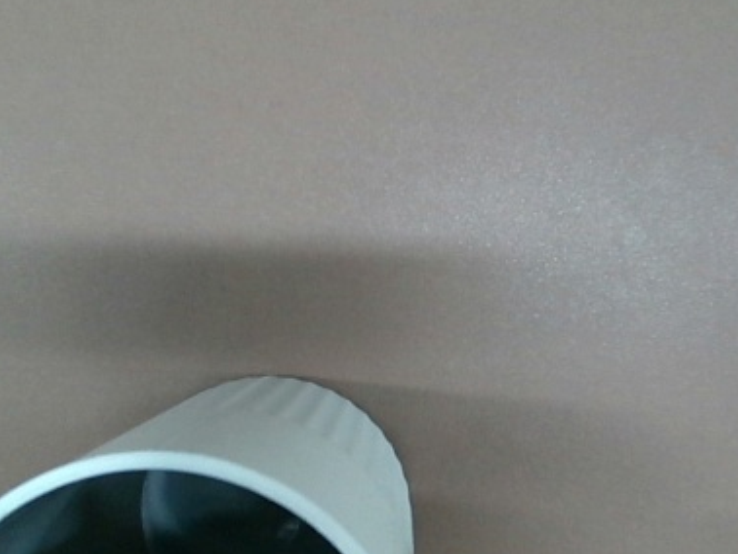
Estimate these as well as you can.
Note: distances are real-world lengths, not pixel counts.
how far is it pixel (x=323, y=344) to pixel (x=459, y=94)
The distance from pixel (x=323, y=344) to pixel (x=459, y=94) is 0.074 meters.
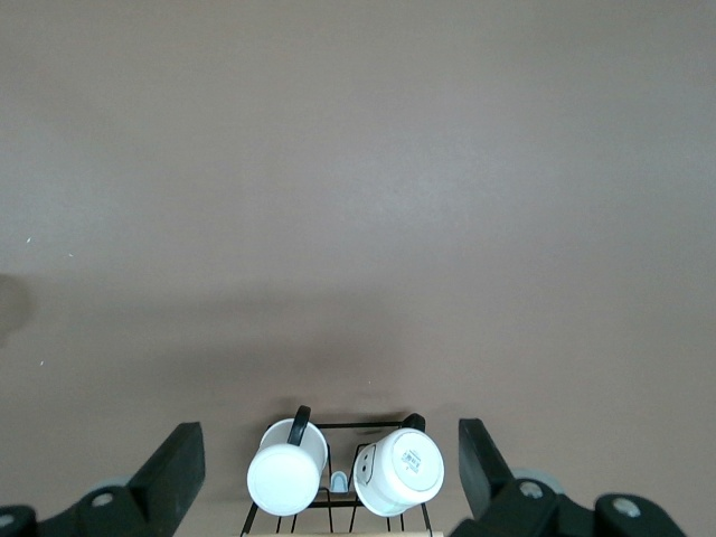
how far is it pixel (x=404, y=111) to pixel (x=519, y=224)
The distance from pixel (x=404, y=111) to pixel (x=519, y=224) is 0.235 meters.
